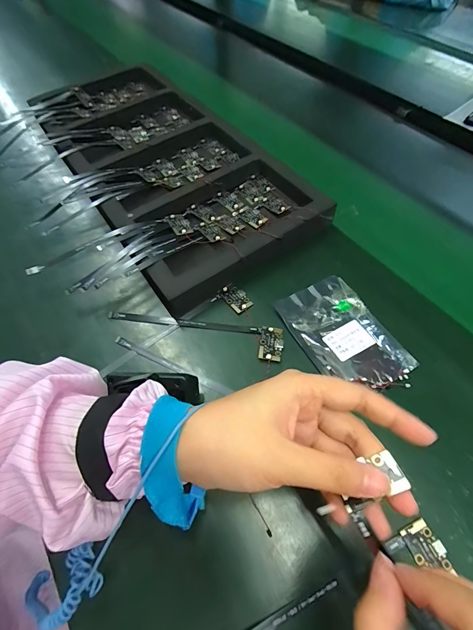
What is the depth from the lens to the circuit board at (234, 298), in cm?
33.7
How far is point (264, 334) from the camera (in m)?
0.315
